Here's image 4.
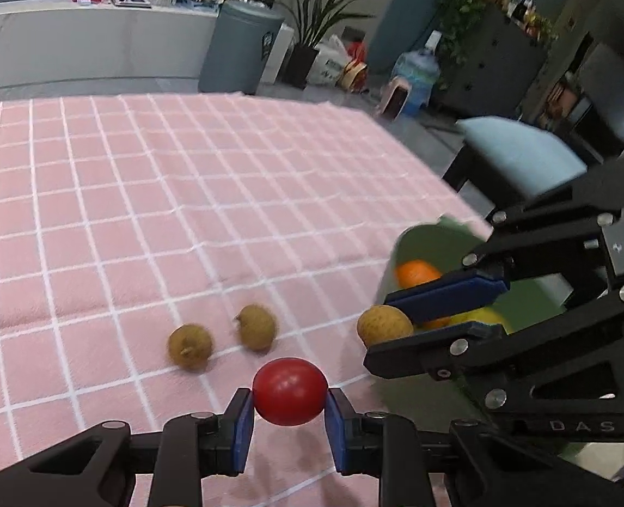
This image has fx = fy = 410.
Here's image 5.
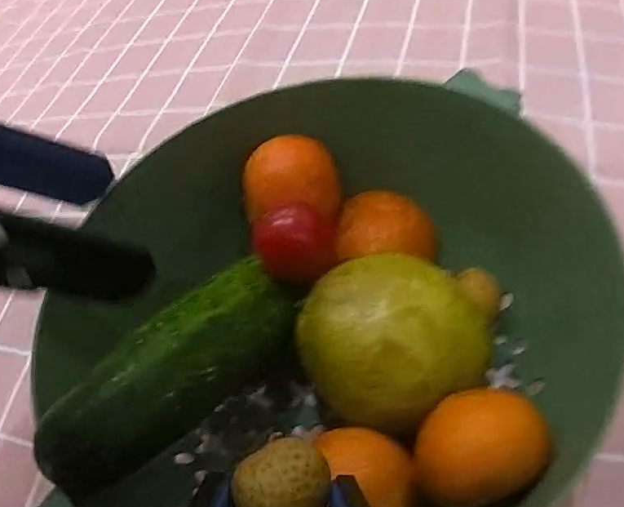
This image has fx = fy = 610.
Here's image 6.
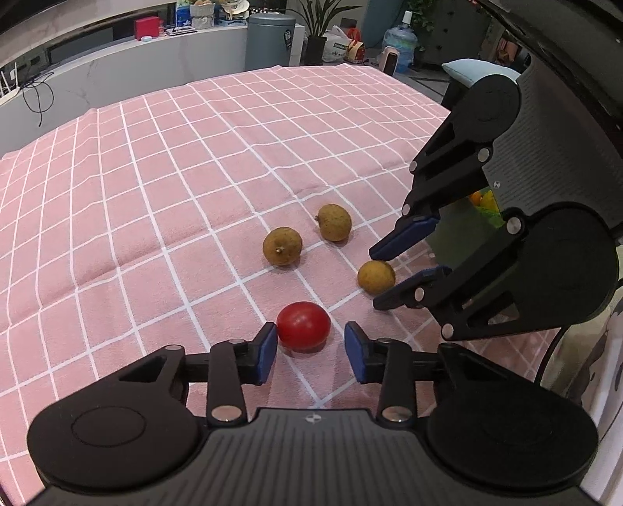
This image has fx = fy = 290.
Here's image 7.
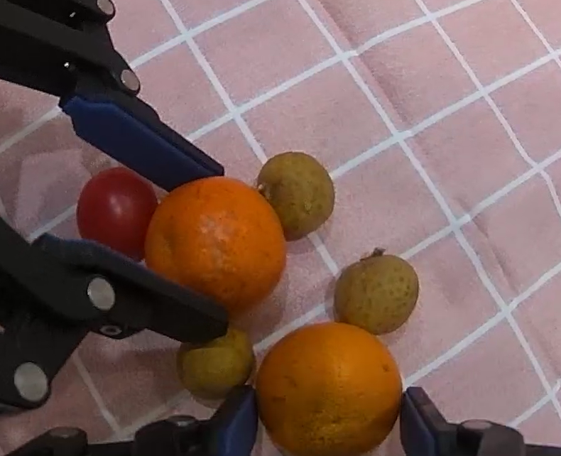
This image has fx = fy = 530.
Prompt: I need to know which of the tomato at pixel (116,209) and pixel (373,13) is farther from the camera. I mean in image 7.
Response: pixel (373,13)

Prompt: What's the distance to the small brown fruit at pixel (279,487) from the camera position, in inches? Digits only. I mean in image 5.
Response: 5.4

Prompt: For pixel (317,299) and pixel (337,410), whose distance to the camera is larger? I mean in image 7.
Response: pixel (317,299)

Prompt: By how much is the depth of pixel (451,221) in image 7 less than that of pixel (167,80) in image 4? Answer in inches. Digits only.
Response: 53.1

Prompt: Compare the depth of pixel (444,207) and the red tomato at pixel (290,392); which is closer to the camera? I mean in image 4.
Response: red tomato at pixel (290,392)

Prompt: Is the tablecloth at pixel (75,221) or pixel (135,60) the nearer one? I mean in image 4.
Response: tablecloth at pixel (75,221)

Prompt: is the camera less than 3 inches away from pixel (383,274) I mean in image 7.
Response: No.

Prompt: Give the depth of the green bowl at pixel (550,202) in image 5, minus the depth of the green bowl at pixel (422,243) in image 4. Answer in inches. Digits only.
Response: -3.8

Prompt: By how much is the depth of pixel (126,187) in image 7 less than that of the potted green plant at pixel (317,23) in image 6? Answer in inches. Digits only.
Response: 51.1

